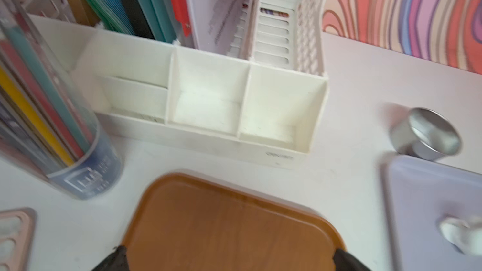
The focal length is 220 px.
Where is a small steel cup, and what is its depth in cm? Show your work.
Pixel: (427, 135)
Edge pixels: (420, 158), (432, 110)
Size in the image = sqrt((432 - 420)**2 + (158 - 110)**2) = 49 px
True size ~ 6.8 cm
Distance = focal length * true size / size in the image = 220 * 6.8 / 49 = 30.5 cm
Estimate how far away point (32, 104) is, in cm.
12.2
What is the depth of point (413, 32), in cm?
41.2
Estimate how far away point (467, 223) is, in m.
0.260
